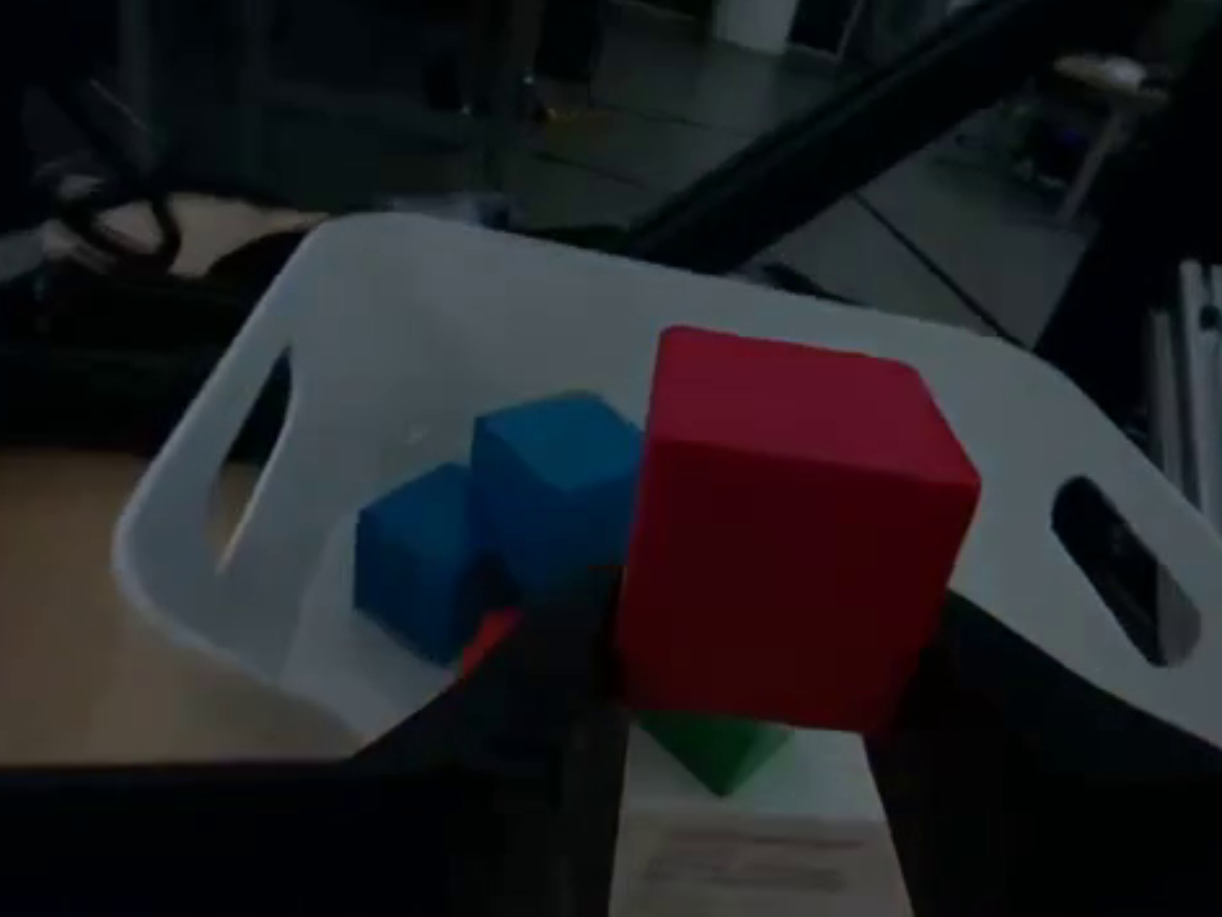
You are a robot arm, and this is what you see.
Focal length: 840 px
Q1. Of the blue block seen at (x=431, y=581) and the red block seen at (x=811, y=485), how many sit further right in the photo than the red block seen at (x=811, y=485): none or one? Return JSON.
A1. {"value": "none"}

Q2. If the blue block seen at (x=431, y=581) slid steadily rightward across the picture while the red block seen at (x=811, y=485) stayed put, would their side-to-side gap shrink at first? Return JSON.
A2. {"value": "yes"}

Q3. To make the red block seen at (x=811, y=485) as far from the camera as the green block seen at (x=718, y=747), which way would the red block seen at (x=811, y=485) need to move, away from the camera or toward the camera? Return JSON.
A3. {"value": "away from the camera"}

